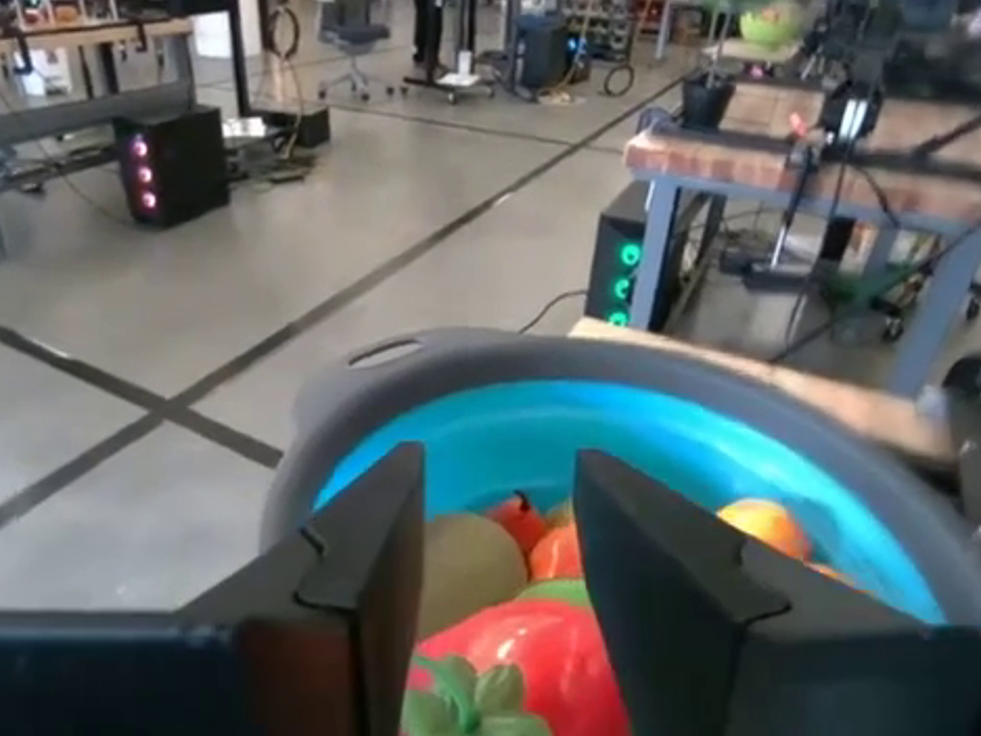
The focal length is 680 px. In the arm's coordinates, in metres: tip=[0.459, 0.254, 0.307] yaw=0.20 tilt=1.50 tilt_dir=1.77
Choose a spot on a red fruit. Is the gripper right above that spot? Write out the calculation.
Red fruit: pixel (534, 634)
Spot straight below the gripper: (486, 727)
Gap right in the picture ≈ 0.013 m
Gap up in the picture ≈ 0.030 m
Picture right, in the arm's axes = (cos(yaw), sin(yaw)) = (cos(0.20), sin(0.20)) = (0.980, 0.199)
Picture up, in the arm's axes = (-sin(yaw), cos(yaw)) = (-0.199, 0.980)
Move = gap right * picture right + gap up * picture up = 0.013 * (0.980, 0.199) + 0.030 * (-0.199, 0.980) = (0.007, 0.032) m
New position = tip + move = (0.459, 0.254) + (0.007, 0.032) = (0.466, 0.286) m
Length of the move = sqrt(0.007^2 + 0.032^2) = 0.033 m
Lined up (within 0.02 m)? 0.033 >= 0.02, so no
